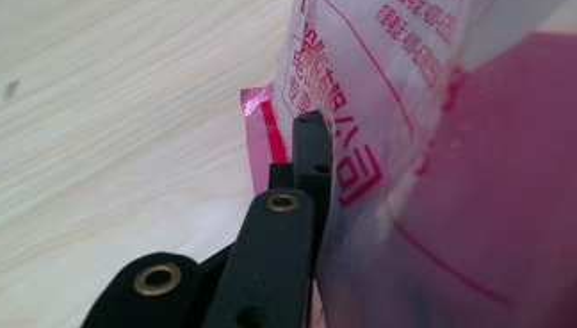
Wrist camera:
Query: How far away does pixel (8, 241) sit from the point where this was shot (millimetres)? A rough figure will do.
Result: 185 millimeters
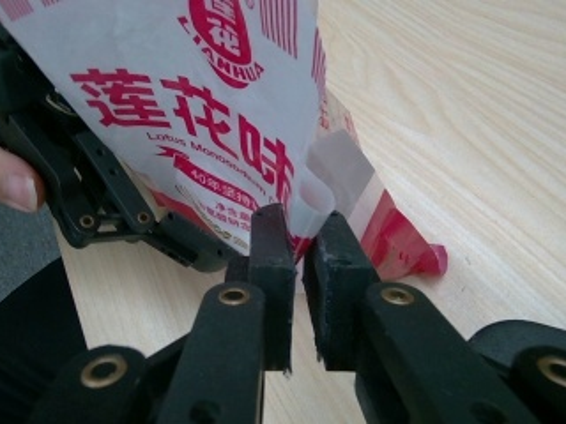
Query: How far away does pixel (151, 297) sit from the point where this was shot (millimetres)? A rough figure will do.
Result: 214 millimeters
